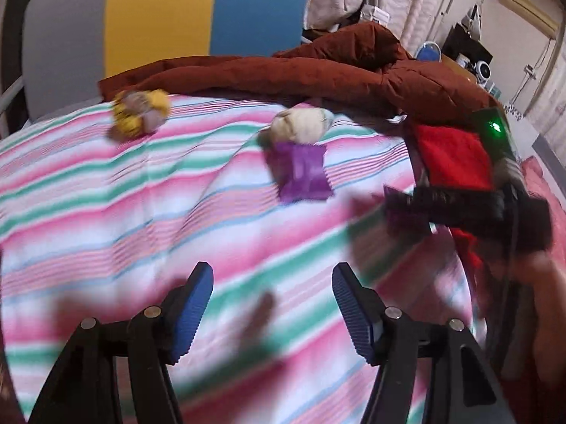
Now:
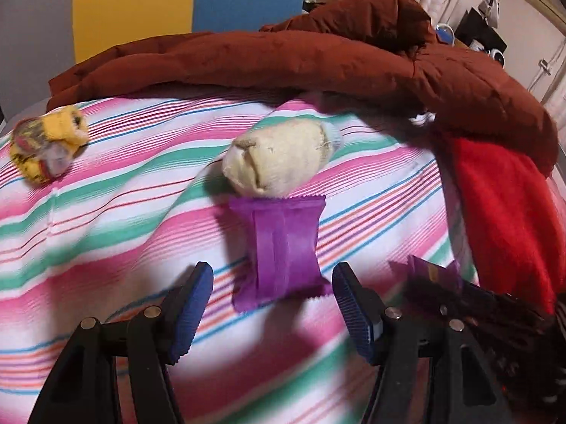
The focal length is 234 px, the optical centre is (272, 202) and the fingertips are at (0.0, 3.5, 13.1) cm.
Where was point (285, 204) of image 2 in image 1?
[305, 145]
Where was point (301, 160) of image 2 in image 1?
[312, 124]
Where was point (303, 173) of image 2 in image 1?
[313, 133]
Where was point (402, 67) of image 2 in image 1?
[374, 78]
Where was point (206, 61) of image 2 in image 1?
[249, 74]
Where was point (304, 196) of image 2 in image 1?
[314, 146]
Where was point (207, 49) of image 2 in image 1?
[249, 67]
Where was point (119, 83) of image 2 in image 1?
[184, 84]
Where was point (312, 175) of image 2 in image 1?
[318, 136]
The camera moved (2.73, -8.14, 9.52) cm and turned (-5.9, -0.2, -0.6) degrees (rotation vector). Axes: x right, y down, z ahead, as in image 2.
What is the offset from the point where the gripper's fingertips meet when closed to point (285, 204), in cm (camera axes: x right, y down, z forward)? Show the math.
In image 1: (305, 145)
Lens distortion: small
Without the rotation = (305, 145) rotated by (5.9, 0.2, 0.6) degrees = (308, 119)
Disparity in y = 119 − 204 = -85 px
Pixels from centre = 119 − 202 = -83 px
Depth = (focal length × move down − pixels from centre × move ahead) / disparity = (234 × (-8.14) − (-83) × 9.52) / (-85) = (-1904.76 − (-790.16)) / (-85) = -1114.6 / (-85) = 13.1 cm
Right of the camera = (x − centre x) × depth / focal length = (285 − 272) × 13.1 / 234 = 0.7 cm
Down from the camera = (y − centre y) × depth / focal length = (204 − 202) × 13.1 / 234 = 0.1 cm
Offset = (right, down, depth) − fingertips = (0.7, 0.1, 13.1) − (0.0, 3.5, 13.1) = (0.7, -3.4, 0.0) cm
Between the fingers? no
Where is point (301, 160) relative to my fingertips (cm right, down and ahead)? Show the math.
In image 1: (312, 124)
Lens distortion: too large to triangulate
Estimated depth ≈ 12.9 cm
Right of the camera = (x − centre x) × depth / focal length = (301 − 272) × 12.9 / 234 = 1.6 cm
Down from the camera = (y − centre y) × depth / focal length = (160 − 202) × 12.9 / 234 = -2.3 cm
Offset = (right, down, depth) − fingertips = (1.6, -2.3, 12.9) − (0.0, 3.5, 13.1) = (1.6, -5.8, -0.2) cm
Between the fingers? no
